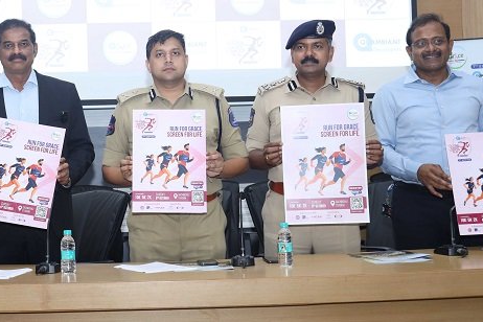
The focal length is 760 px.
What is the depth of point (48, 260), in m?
2.87
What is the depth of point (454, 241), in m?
3.09
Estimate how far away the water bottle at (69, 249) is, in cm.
288.5
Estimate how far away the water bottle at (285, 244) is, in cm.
289.8
